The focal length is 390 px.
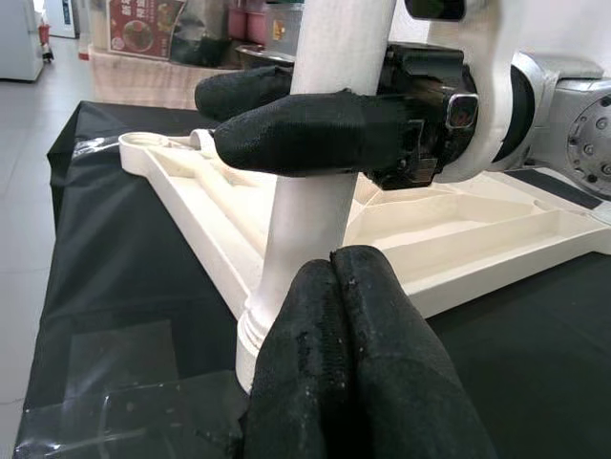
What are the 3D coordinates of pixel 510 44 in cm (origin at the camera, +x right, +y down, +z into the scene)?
(7.5, -7.0, 14.4)

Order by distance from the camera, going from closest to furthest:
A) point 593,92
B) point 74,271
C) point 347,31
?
point 347,31
point 593,92
point 74,271

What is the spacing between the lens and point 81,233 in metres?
0.303

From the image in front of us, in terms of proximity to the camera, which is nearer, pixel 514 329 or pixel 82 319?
pixel 82 319

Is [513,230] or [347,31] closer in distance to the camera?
[347,31]

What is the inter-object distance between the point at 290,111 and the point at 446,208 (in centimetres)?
34.8

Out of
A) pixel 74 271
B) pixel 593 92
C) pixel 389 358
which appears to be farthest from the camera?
pixel 74 271

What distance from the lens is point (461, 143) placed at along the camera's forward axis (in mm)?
151

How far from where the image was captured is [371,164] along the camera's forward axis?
0.130m

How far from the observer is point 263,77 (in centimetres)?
15.7

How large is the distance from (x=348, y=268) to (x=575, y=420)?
23.3 centimetres

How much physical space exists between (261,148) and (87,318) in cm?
18.6

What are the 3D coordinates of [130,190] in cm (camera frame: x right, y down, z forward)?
(-17.4, -3.8, 37.3)

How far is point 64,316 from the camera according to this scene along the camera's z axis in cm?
22.8

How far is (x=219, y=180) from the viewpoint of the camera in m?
0.364

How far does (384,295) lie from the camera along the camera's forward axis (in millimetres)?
71

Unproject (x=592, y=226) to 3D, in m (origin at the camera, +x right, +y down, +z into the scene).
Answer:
(0.315, -0.005, 0.427)

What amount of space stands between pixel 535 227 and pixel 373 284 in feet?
1.347

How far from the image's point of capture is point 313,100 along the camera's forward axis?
0.115m

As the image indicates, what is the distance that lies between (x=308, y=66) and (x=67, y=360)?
191 millimetres

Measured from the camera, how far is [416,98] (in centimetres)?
13.5

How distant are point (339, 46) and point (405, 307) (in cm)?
9.5

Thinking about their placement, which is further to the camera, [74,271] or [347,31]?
[74,271]
